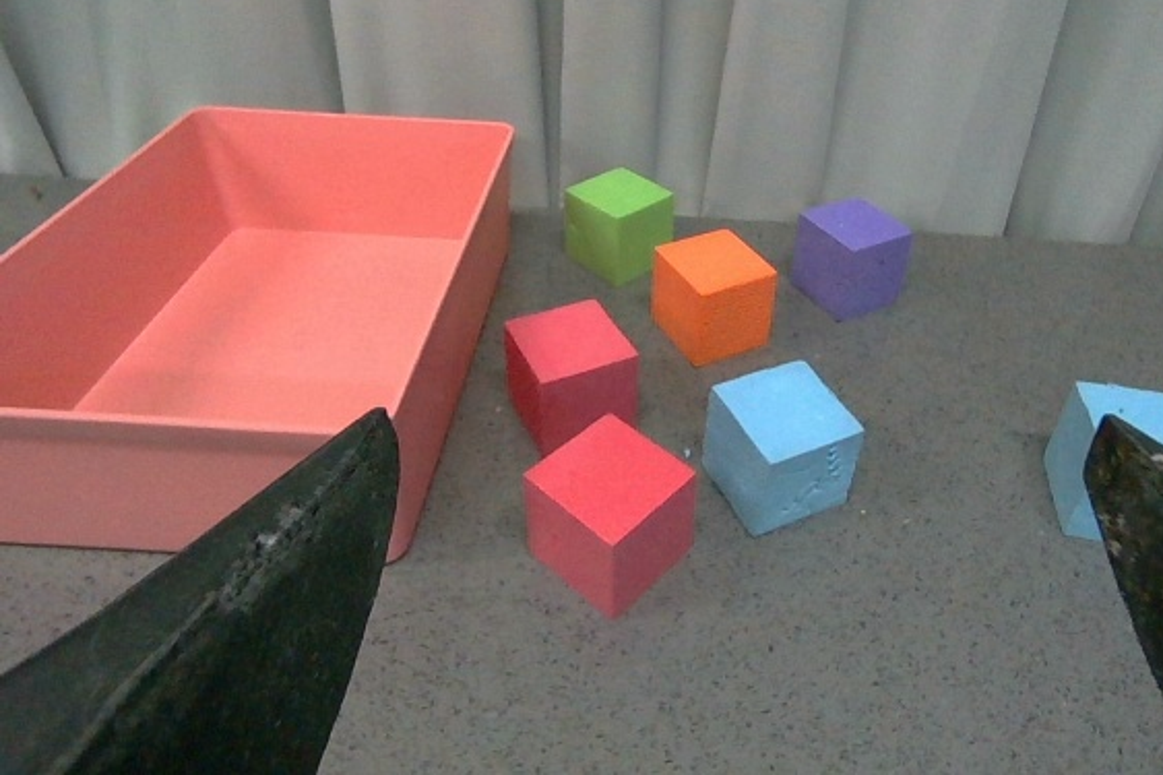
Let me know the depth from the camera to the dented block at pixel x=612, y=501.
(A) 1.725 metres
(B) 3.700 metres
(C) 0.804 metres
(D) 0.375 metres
(D)

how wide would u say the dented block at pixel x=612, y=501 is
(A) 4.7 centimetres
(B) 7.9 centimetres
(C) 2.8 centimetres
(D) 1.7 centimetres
(B)

